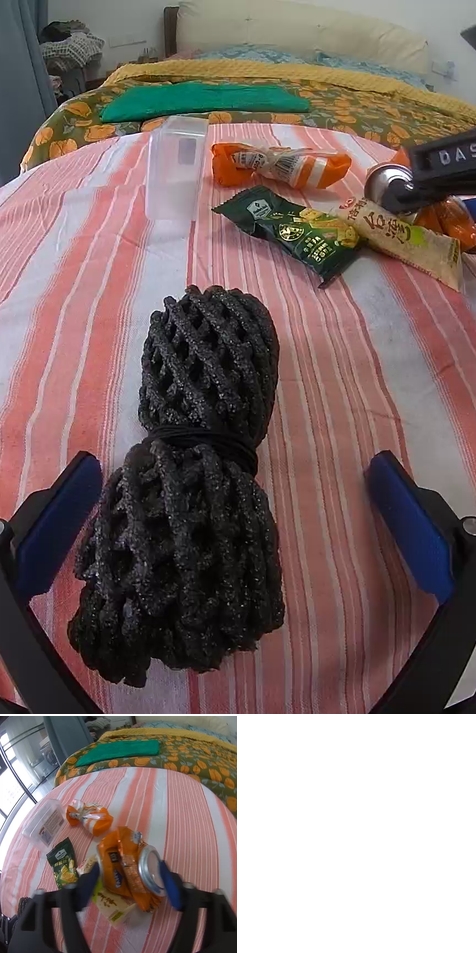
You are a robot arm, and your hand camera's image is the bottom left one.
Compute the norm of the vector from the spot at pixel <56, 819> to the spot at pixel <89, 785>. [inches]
About 5.4in.

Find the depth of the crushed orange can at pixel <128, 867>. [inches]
About 3.7in.

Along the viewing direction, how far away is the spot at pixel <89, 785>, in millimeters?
About 270mm.

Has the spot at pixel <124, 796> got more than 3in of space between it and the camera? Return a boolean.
True

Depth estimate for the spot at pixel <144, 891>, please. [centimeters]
About 8.7cm.

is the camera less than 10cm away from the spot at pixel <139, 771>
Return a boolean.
False

